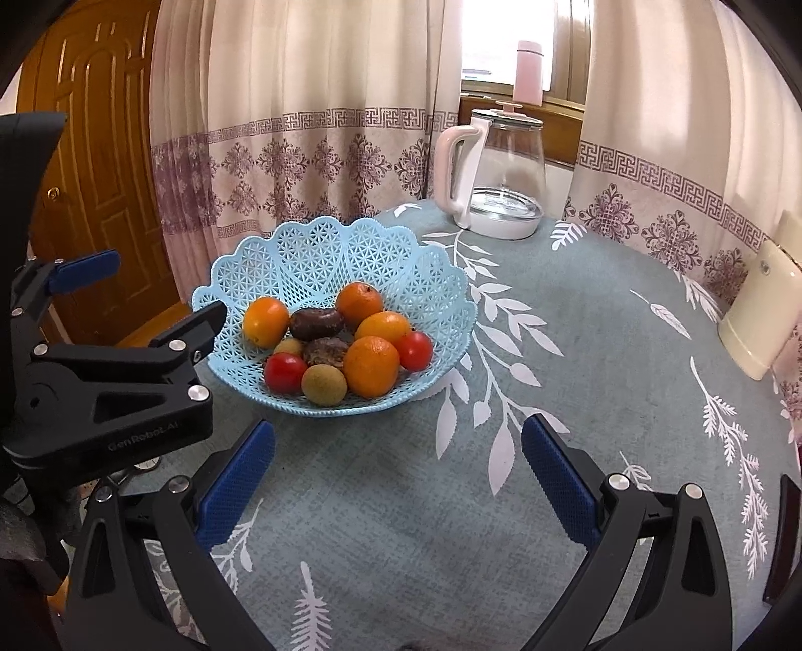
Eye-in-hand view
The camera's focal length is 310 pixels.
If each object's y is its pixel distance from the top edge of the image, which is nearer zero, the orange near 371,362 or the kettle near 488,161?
the kettle
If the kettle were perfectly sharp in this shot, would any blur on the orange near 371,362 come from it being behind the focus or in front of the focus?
in front of the focus
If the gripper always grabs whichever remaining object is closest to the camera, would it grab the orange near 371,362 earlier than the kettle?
yes
